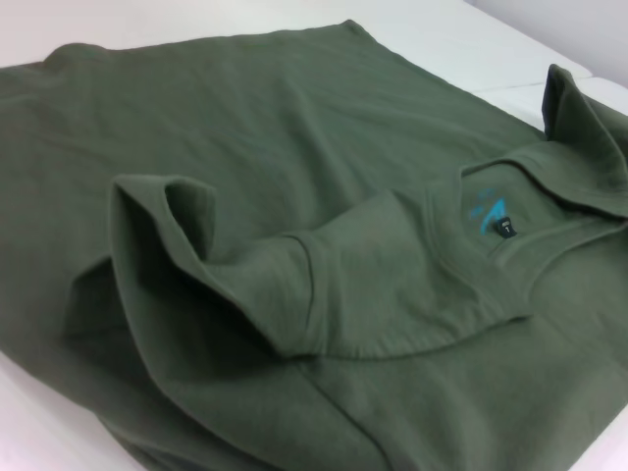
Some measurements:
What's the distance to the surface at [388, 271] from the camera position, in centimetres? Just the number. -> 33.3
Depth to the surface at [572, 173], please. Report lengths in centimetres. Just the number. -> 49.0
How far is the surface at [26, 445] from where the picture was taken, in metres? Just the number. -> 0.210
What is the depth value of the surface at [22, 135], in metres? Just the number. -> 0.354
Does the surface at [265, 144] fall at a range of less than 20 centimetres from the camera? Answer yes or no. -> no
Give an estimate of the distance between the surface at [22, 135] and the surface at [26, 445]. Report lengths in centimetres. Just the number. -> 20.8
